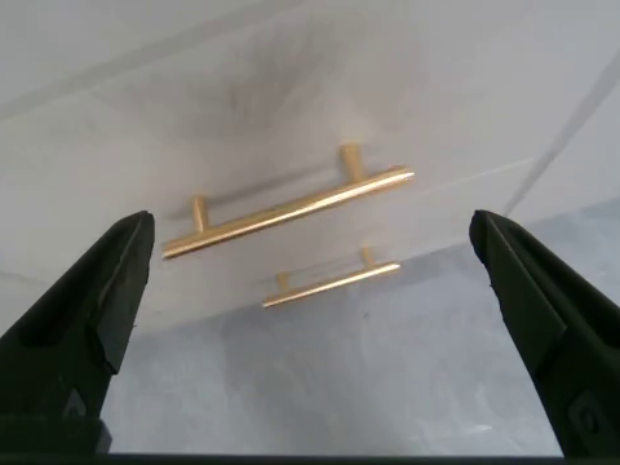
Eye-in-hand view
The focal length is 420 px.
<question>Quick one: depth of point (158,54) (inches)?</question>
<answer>Roughly 6.3 in from the viewpoint.</answer>
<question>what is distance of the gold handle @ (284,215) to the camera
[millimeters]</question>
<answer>Roughly 270 mm from the viewpoint.</answer>
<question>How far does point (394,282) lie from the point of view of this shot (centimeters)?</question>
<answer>About 66.4 cm.</answer>
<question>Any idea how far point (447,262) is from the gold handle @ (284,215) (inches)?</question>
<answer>Around 17.8 in, point to point.</answer>
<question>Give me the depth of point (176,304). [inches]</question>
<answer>Roughly 18.8 in.</answer>
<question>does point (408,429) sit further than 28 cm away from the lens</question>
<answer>Yes</answer>
